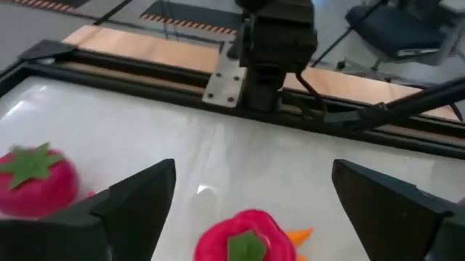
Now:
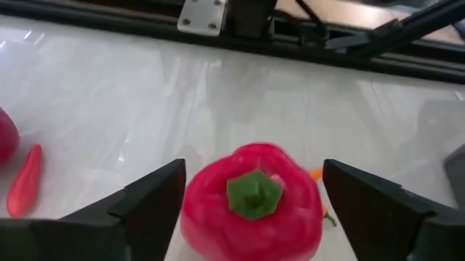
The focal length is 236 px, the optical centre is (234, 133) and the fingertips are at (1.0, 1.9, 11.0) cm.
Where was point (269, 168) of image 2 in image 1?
[259, 230]
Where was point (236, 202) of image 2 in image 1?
[232, 256]
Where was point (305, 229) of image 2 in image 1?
out of view
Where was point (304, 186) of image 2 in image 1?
[283, 247]
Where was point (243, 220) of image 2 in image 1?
out of view
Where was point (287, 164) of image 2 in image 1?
[273, 228]
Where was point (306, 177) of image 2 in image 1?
[286, 240]
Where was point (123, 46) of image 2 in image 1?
[160, 110]
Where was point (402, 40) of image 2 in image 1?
[396, 117]
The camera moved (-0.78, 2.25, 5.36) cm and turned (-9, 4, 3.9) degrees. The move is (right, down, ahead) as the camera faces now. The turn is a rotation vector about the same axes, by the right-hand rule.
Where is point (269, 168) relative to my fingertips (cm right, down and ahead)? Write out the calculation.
In image 1: (259, 230)
Lens distortion: small
Without the rotation = (259, 230) rotated by (9, -4, -3.9) degrees = (247, 187)
Shift in x = 247 - 269 = -22 px
Pixels from centre = 247 - 234 = 13 px
Depth = (focal length · move right - pixels from centre · move ahead) / shift = (236 · (-0.78) - 13 · 5.36) / (-22) = (-184.08 - 69.68) / (-22) = -253.76 / (-22) = 11.5 cm
Right of the camera = (x - centre x) · depth / focal length = (269 - 234) · 11.5 / 236 = 1.7 cm
Down from the camera = (y - centre y) · depth / focal length = (168 - 133) · 11.5 / 236 = 1.7 cm
From the fingertips = (right, down, depth) - fingertips = (1.7, 1.7, 11.5) - (1.0, 1.9, 11.0) = (0.7, -0.2, 0.5) cm
Is that point where the fingertips would close? maybe
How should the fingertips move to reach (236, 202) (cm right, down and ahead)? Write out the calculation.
In image 1: (232, 256)
Lens distortion: small
Without the rotation = (232, 256) rotated by (9, -4, -3.9) degrees = (223, 213)
Shift in x = 223 - 236 = -13 px
Pixels from centre = 223 - 234 = -11 px
Depth = (focal length · move right - pixels from centre · move ahead) / shift = (236 · (-0.78) - (-11) · 5.36) / (-13) = (-184.08 - (-58.96)) / (-13) = -125.12 / (-13) = 9.6 cm
Right of the camera = (x - centre x) · depth / focal length = (236 - 234) · 9.6 / 236 = 0.1 cm
Down from the camera = (y - centre y) · depth / focal length = (202 - 133) · 9.6 / 236 = 2.8 cm
From the fingertips = (right, down, depth) - fingertips = (0.1, 2.8, 9.6) - (1.0, 1.9, 11.0) = (-0.9, 0.9, -1.4) cm
Is that point where the fingertips would close? yes
